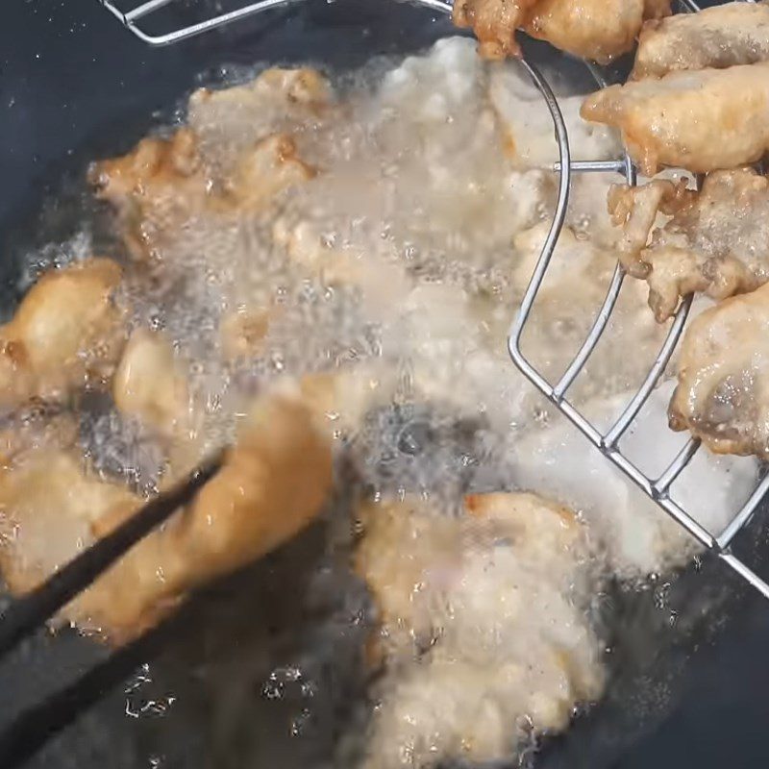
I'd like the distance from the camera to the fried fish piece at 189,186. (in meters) about 0.391 meters
